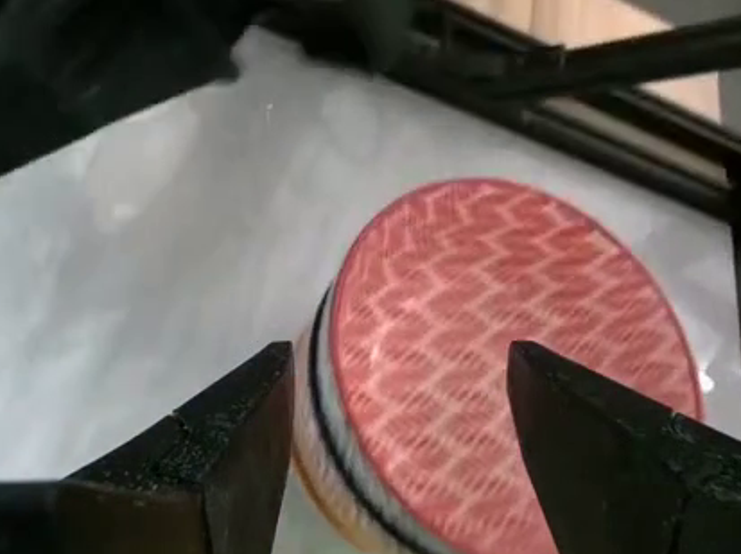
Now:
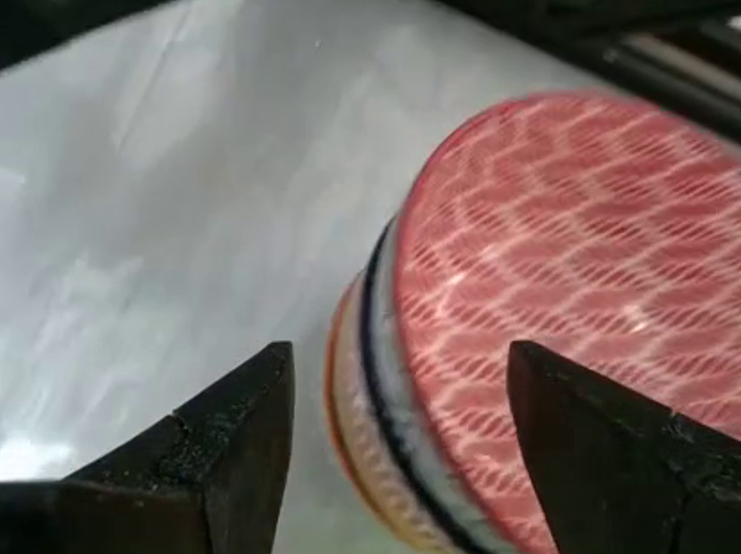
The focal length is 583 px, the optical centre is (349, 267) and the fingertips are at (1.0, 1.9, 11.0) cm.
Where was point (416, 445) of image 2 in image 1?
[355, 464]
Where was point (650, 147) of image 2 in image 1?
[534, 216]
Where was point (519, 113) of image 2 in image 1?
[428, 196]
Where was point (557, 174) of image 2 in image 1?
[464, 239]
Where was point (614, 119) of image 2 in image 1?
[505, 195]
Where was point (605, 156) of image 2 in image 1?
[501, 224]
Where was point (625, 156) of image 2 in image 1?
[516, 223]
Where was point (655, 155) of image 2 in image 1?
[538, 221]
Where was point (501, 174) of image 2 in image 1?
[419, 240]
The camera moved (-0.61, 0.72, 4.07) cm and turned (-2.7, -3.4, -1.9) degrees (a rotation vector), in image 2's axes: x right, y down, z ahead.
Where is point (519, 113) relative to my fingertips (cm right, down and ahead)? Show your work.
Match in image 1: (428, 196)
Lens distortion: small
Corrected for the turn = (428, 196) rotated by (2.7, 3.4, 1.9) degrees = (467, 170)
Parallax in y = 170 - 113 = 57 px
Pixels from centre = 170 - 267 = -97 px
Depth = (focal length × move down - pixels from centre × move ahead) / parallax = (583 × 0.72 - (-97) × 4.07) / 57 = (419.76 - (-394.79)) / 57 = 814.55 / 57 = 14.3 cm
Right of the camera = (x - centre x) × depth / focal length = (519 - 349) × 14.3 / 583 = 4.2 cm
Down from the camera = (y - centre y) × depth / focal length = (113 - 267) × 14.3 / 583 = -3.8 cm
Offset = (right, down, depth) - fingertips = (4.2, -3.8, 14.3) - (1.0, 1.9, 11.0) = (3.2, -5.7, 3.3) cm
Would the fingertips close on that exact spot? no
